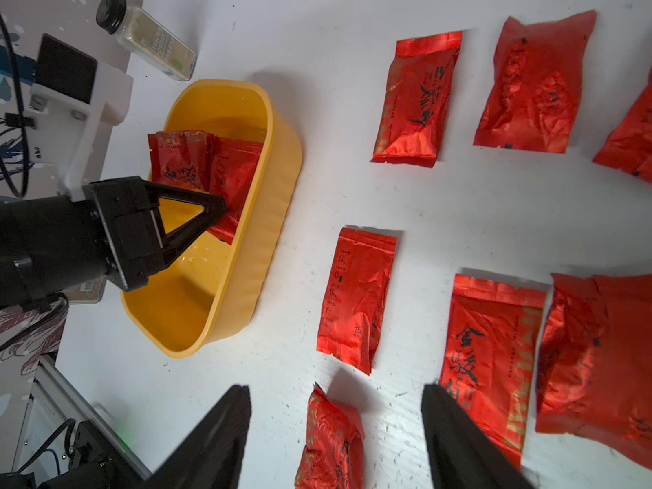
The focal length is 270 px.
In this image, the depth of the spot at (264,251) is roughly 27 cm.
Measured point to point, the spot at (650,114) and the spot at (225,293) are 30 cm apart.
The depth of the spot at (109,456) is 37 cm.
